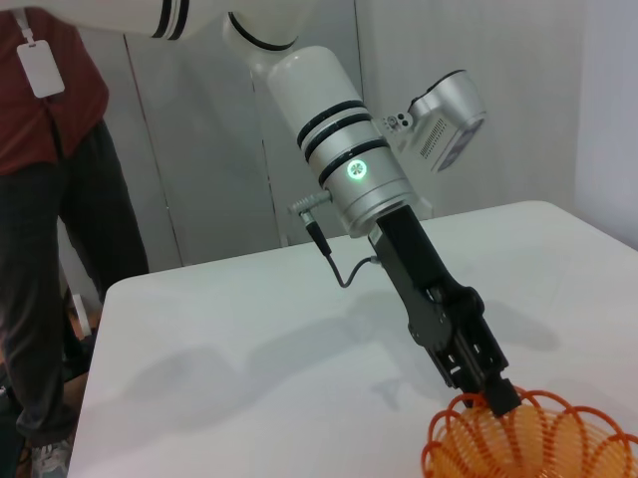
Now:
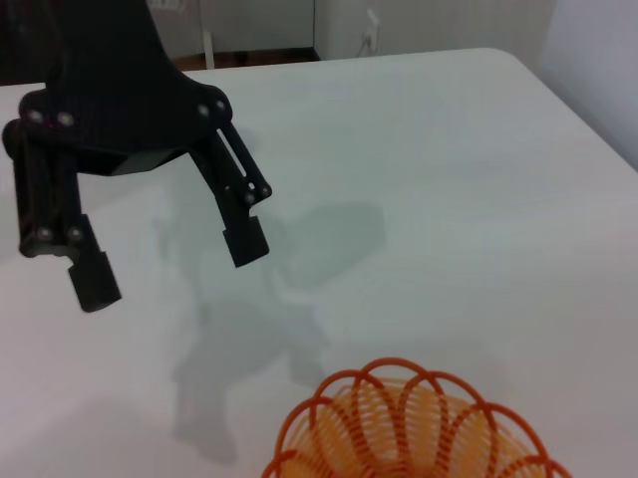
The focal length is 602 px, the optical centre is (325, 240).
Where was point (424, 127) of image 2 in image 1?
[489, 259]
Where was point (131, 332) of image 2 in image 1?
[295, 409]
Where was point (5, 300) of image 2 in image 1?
[202, 398]
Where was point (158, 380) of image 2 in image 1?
[322, 438]
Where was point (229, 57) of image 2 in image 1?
hidden
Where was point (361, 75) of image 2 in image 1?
[431, 230]
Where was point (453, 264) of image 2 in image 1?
[532, 346]
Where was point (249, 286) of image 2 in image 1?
[375, 374]
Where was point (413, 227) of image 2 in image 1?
[495, 325]
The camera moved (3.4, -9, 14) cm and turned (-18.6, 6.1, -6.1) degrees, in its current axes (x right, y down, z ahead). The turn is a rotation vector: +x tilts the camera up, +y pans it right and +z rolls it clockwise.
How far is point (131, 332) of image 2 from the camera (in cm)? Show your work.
Match in image 1: (295, 409)
Lens distortion: small
With the camera's turn undone = (295, 409) rotated by (18.6, -6.1, 6.1) degrees = (225, 203)
Parallax in y = 203 - 332 = -129 px
Pixels from centre = 203 - 240 = -37 px
Depth = (focal length * move down - pixels from centre * move ahead) / parallax = (602 * (-9) - (-37) * 14) / (-129) = (-5418 - (-518)) / (-129) = -4900 / (-129) = 38.0 cm
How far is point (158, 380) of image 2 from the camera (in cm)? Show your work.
Match in image 1: (322, 438)
Lens distortion: small
With the camera's turn undone = (322, 438) rotated by (18.6, -6.1, 6.1) degrees = (249, 232)
Parallax in y = 232 - 380 = -148 px
Pixels from centre = 232 - 240 = -8 px
Depth = (focal length * move down - pixels from centre * move ahead) / parallax = (602 * (-9) - (-8) * 14) / (-148) = (-5418 - (-112)) / (-148) = -5306 / (-148) = 35.9 cm
